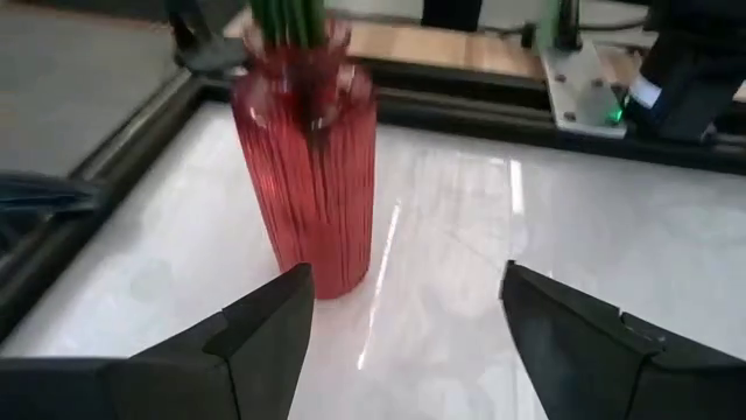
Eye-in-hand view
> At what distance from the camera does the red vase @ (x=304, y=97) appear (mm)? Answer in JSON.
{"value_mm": 120}
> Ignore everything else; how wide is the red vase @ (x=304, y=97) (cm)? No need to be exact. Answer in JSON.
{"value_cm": 5}
